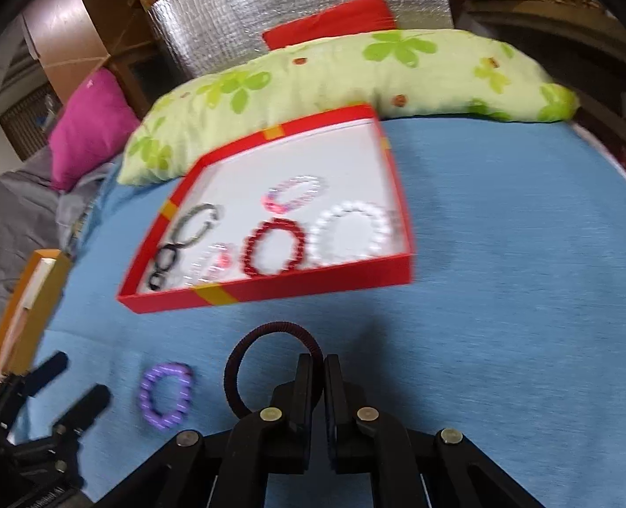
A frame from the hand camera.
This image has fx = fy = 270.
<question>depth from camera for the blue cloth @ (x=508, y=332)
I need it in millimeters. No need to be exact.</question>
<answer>It's about 123 mm away.</answer>
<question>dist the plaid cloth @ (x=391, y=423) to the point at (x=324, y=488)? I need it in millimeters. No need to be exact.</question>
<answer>I can't answer that: there isn't a plaid cloth in the photo.</answer>
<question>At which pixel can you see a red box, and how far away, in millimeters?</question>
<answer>(x=310, y=284), 172 mm</answer>
